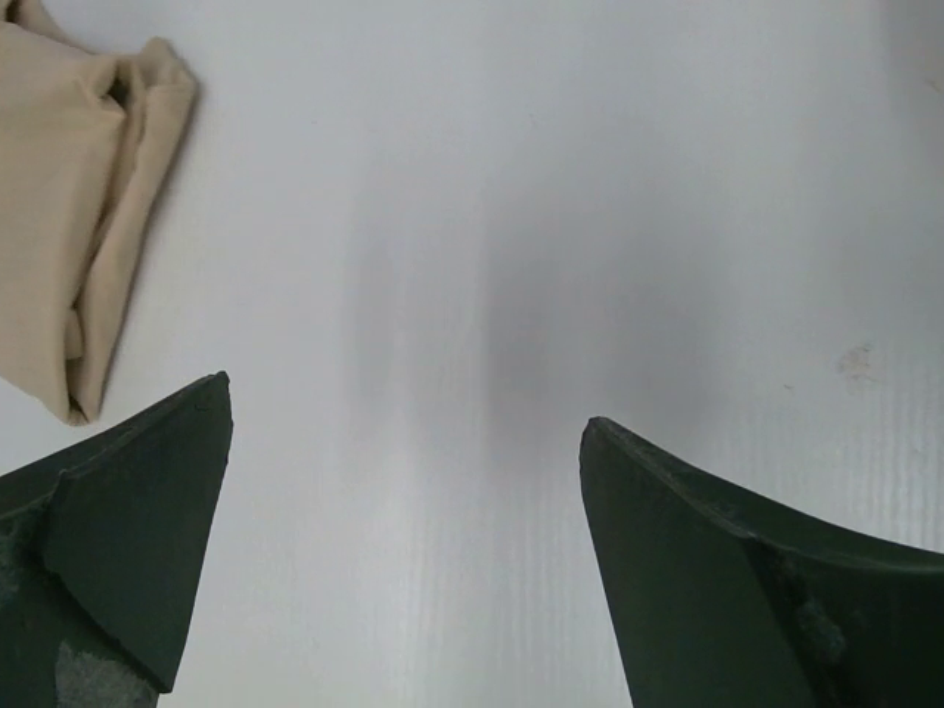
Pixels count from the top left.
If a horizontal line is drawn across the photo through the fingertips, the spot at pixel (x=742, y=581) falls below it.
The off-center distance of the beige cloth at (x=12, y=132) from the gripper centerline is 24.2 cm left.
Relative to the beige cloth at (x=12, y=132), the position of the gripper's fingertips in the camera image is lower.
